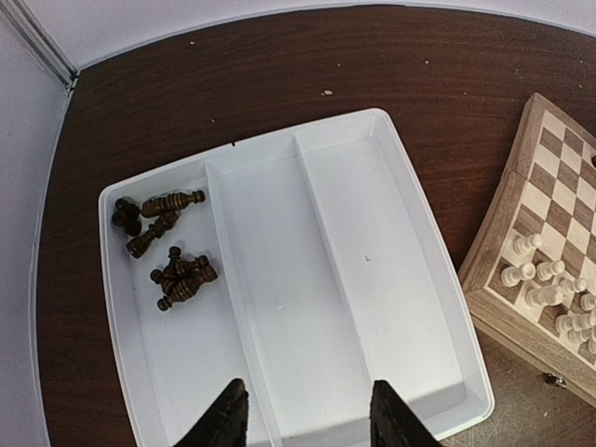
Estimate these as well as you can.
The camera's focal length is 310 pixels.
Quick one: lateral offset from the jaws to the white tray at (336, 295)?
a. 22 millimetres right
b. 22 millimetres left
a
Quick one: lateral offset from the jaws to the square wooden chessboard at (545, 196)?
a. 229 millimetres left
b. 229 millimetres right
b
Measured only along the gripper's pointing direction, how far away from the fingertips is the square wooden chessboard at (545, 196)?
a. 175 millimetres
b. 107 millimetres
a
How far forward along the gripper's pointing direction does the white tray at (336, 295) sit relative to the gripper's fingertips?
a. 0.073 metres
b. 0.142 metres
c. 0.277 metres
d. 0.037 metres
b
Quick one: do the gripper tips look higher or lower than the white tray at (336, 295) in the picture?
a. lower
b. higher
a
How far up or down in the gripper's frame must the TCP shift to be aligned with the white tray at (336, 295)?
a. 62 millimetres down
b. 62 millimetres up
a
